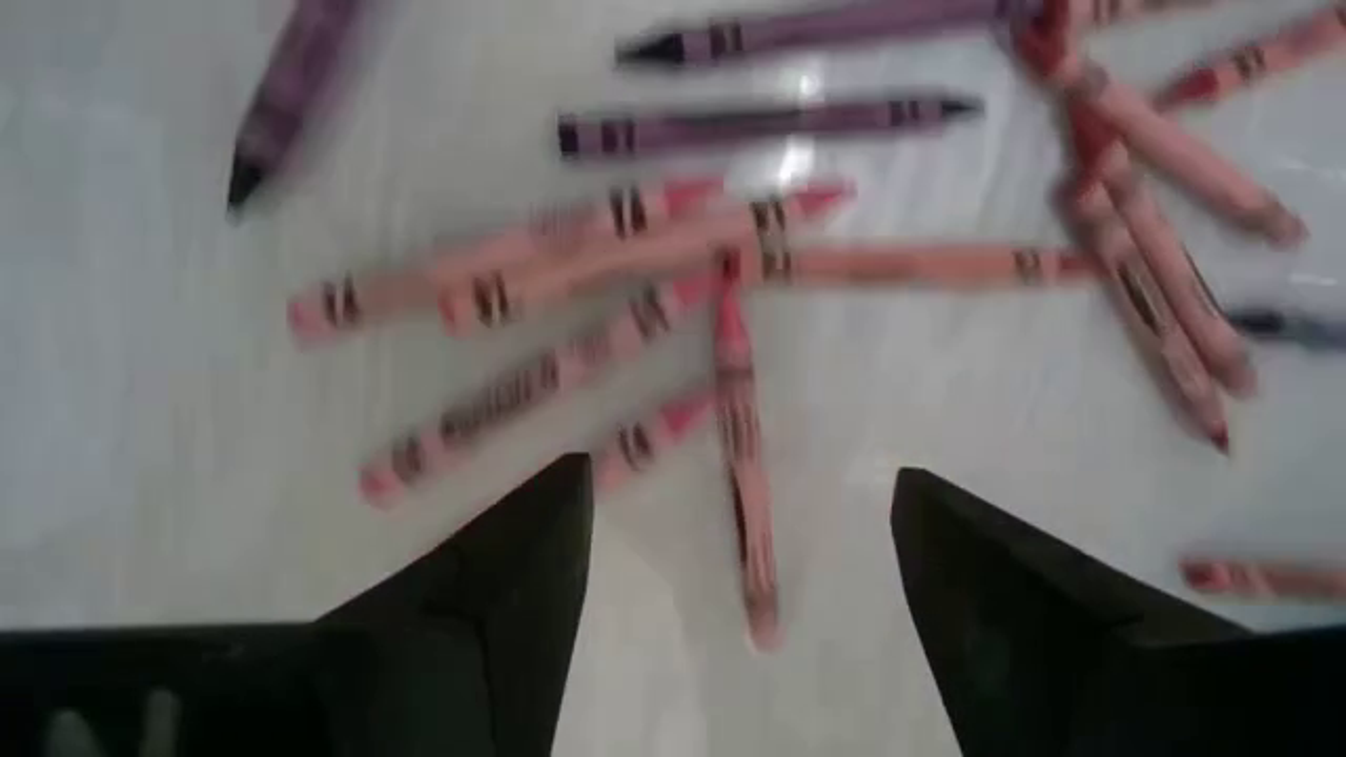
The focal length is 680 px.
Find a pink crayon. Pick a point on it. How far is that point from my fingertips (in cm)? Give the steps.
Where the fingertips would meet: at (742, 496), depth ~ 10.9 cm
Pink crayon: at (358, 301), depth ~ 13.5 cm
Forward = object depth - fingertip depth = 13.5 - 10.9 = 2.6 cm
Right of the fingertips ~ -7.4 cm
Down from the fingertips ~ -3.4 cm
Straight-line distance = sqrt(forward**2 + right**2 + down**2) = sqrt(2.6**2 + (-7.4)**2 + (-3.4)**2) = 8.5 cm
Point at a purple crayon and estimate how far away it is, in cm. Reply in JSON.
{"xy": [634, 135], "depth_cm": 13.7}
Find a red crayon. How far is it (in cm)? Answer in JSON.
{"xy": [737, 381], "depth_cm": 15.5}
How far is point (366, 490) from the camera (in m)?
0.141
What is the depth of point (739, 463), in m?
0.159
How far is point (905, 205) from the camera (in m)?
0.157
